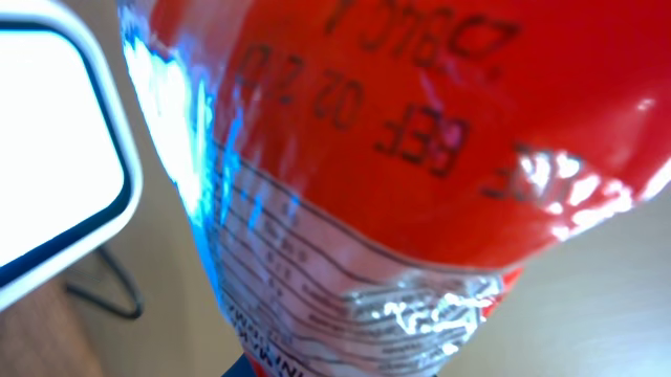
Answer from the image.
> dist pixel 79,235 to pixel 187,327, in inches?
5.6 in.
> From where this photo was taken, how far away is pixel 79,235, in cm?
12.0 cm.
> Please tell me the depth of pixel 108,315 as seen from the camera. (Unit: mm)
224 mm.
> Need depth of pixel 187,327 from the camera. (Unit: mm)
237 mm.
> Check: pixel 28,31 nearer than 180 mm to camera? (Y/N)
Y.
